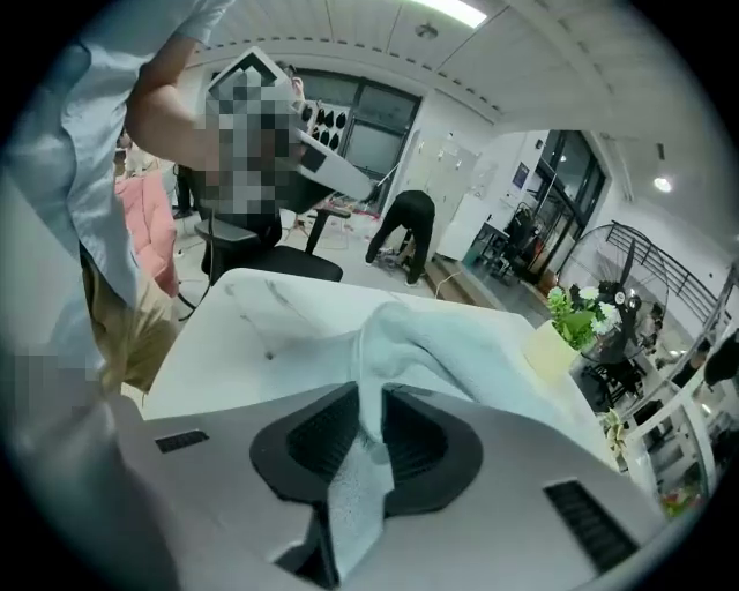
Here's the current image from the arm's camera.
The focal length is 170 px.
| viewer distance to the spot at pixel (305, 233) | 229cm. |
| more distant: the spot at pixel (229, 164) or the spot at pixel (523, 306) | The spot at pixel (523, 306). |
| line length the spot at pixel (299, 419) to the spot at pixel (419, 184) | 259cm. |
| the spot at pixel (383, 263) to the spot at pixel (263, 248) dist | 168cm. |
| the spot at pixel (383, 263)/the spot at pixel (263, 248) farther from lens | The spot at pixel (383, 263). |
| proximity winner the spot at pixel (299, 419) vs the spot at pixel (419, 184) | The spot at pixel (299, 419). |
